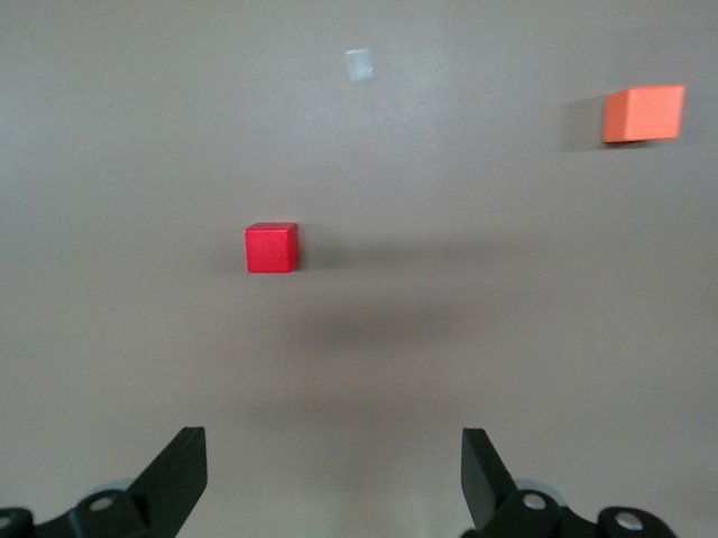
- Does a 0.14 meters opening suffice to grasp the red block across its width? (yes/no)
- yes
